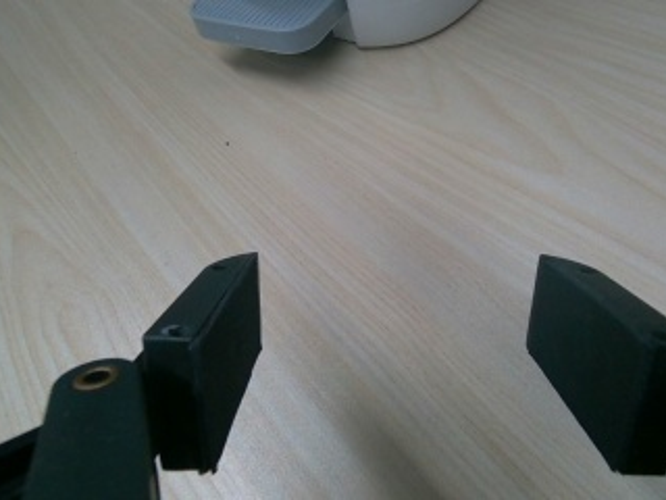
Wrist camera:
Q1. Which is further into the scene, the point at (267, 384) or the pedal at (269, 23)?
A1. The pedal at (269, 23)

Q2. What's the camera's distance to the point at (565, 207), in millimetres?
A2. Approximately 152 millimetres

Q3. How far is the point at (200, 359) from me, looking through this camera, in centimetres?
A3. Approximately 6.8 centimetres

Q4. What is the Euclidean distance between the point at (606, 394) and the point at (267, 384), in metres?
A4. Approximately 0.096 metres

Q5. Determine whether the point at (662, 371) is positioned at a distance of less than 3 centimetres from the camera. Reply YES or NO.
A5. NO

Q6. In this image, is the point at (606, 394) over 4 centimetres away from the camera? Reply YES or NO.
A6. YES

